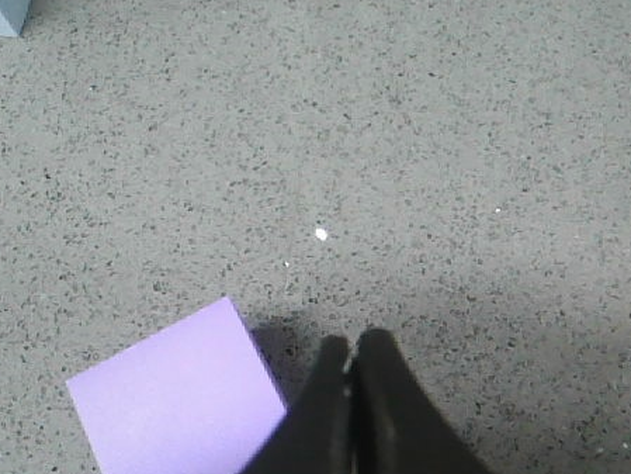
Input: At what distance from the camera does the point at (207, 111) appear in cm? A rough figure will do. Don't use digits.
Output: thirty-four centimetres
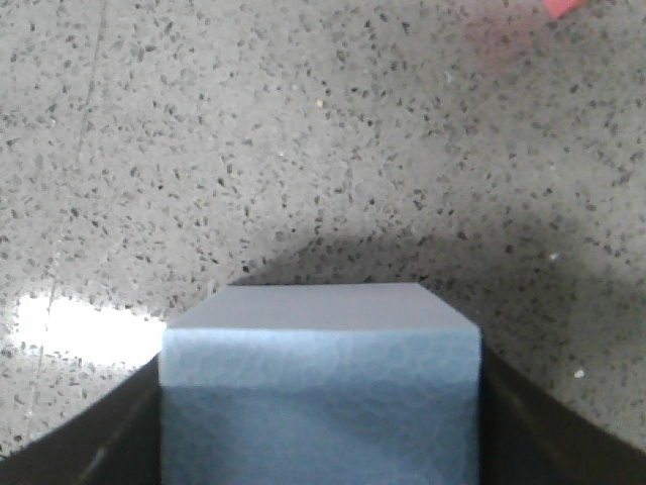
Input: At what distance from the camera does the point at (536, 138) appear in cm? A rough figure will do. Don't use digits.
Output: fifteen centimetres
